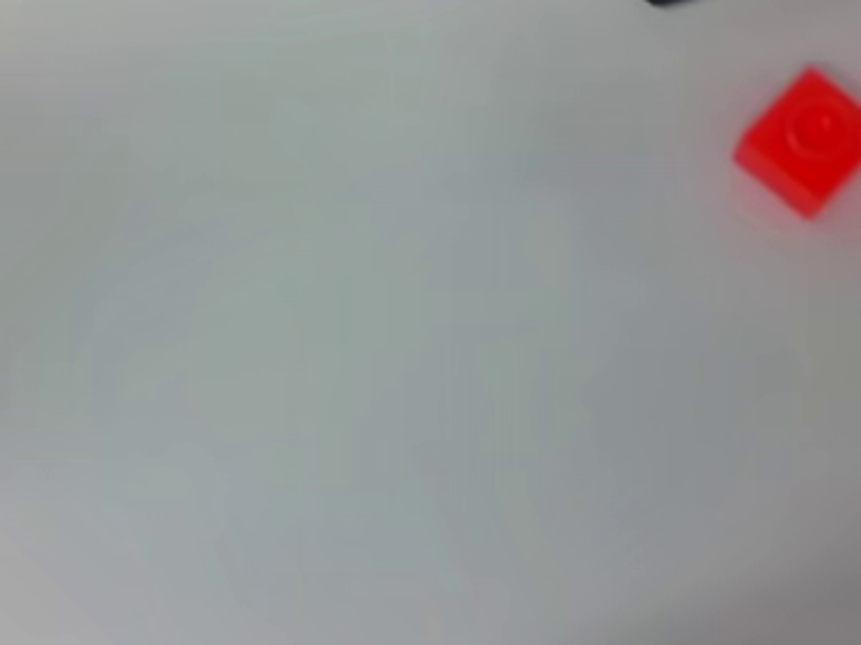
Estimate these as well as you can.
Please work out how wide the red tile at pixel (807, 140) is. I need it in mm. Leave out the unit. 17
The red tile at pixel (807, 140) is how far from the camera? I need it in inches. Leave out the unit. 8.4
